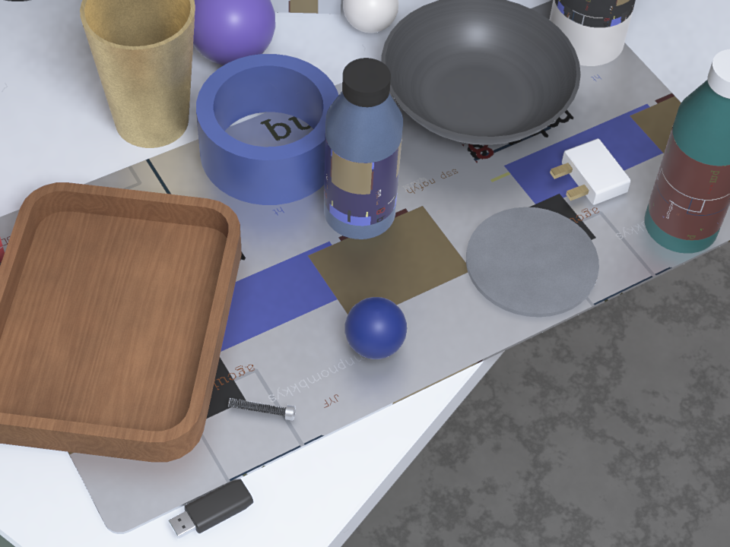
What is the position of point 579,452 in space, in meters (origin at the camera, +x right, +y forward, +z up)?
(0.289, 1.890, -0.241)

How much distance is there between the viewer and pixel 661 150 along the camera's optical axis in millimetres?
1021

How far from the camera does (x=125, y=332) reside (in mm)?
908

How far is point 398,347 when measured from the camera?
88.9cm

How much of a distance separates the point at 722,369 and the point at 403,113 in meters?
1.09

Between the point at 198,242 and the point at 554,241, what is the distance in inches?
9.59

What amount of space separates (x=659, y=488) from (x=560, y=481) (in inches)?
5.17

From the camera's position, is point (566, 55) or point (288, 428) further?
point (566, 55)

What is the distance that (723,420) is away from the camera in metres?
1.93

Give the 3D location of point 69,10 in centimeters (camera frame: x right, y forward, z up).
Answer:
(-22.9, 108.8, 20.4)

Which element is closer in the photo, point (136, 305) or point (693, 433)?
point (136, 305)

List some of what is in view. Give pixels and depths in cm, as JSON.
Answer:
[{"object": "bottle", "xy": [362, 152], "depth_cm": 89.0}, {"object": "ball", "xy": [376, 327], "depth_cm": 87.7}]

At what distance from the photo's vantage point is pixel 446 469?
1868 mm

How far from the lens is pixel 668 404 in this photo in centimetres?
193.9

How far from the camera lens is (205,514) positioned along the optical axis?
82.9cm

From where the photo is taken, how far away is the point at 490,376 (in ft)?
6.42

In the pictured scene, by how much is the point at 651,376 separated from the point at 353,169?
115.6cm

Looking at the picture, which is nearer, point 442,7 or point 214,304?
point 214,304
